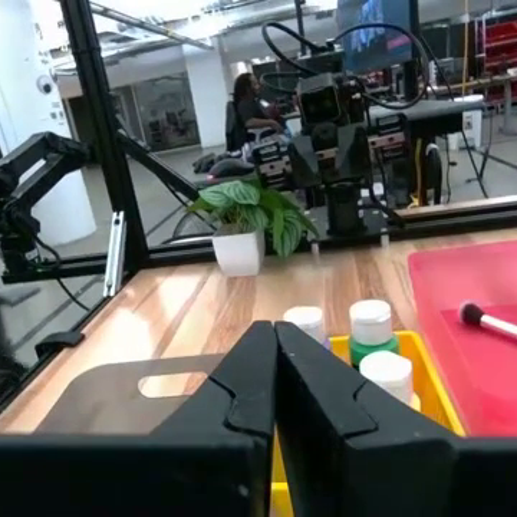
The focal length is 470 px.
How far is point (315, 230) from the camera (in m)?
0.699
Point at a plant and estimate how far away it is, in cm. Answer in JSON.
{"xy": [250, 207], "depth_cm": 64.9}
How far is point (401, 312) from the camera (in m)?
0.517
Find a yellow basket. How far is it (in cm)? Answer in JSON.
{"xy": [435, 389], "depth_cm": 29.6}
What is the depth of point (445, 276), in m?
0.489
